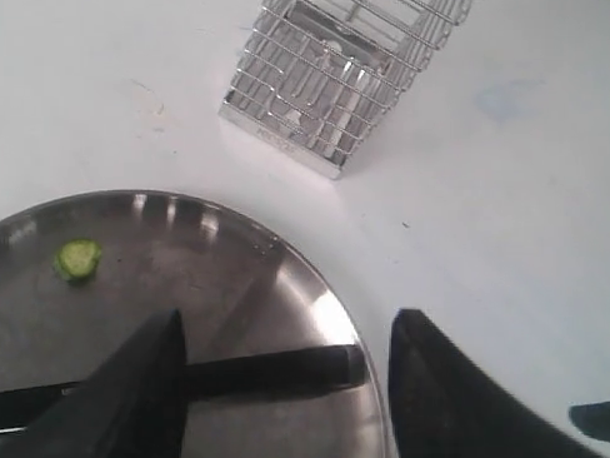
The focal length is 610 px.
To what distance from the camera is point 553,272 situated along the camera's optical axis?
45.0 centimetres

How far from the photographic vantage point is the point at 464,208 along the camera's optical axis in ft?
1.483

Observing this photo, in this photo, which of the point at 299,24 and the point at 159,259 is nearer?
the point at 159,259

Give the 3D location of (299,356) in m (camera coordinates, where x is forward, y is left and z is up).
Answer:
(0.342, 0.003, -0.069)

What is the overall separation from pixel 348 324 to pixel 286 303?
0.038 m

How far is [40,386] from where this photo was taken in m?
0.295

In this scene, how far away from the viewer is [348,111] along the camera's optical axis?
17.74 inches

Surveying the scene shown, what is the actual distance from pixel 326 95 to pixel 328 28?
0.073m

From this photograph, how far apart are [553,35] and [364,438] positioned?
1.525ft

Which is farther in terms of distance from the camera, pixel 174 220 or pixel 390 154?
pixel 390 154

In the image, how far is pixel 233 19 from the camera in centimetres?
47.6

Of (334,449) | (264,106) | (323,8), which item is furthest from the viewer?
(323,8)

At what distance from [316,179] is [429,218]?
8.5 cm

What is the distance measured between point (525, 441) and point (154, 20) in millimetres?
437

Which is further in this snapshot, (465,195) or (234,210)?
(465,195)

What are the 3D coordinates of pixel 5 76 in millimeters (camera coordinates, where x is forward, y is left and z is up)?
(377, 188, 95)

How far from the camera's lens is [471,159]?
18.95 inches

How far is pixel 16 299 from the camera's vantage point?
30.9 centimetres

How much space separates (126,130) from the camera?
38.5cm

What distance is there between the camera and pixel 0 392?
287mm

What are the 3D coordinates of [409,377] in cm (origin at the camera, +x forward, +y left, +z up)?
(12.1, -2.0, -2.8)

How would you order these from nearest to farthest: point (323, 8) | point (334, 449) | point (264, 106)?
point (334, 449), point (264, 106), point (323, 8)

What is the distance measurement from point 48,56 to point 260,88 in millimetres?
143
